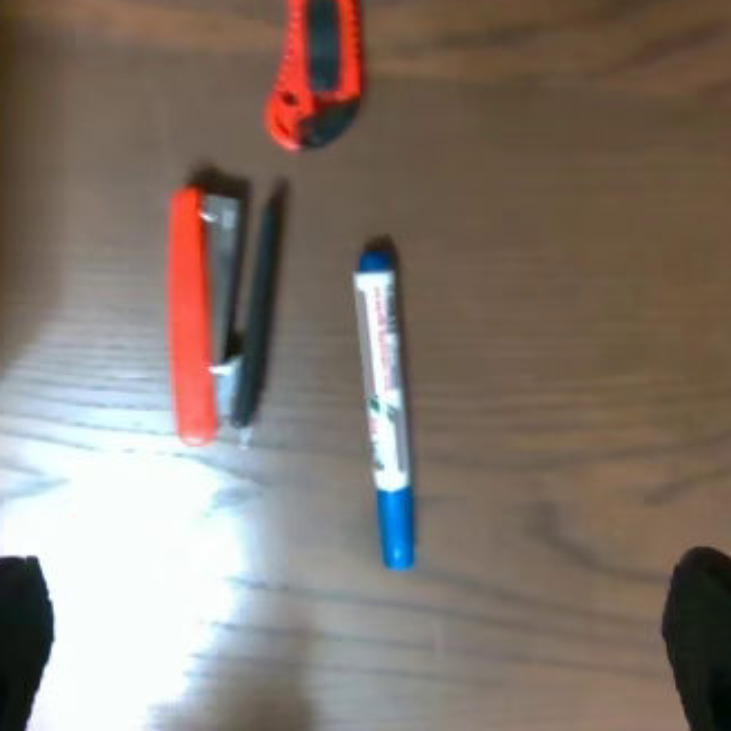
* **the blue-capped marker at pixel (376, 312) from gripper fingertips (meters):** 0.21
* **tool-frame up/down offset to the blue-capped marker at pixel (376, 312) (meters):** down by 0.04
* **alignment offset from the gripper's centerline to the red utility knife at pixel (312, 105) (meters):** left by 0.02; up by 0.04
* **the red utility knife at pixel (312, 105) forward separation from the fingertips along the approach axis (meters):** 0.22
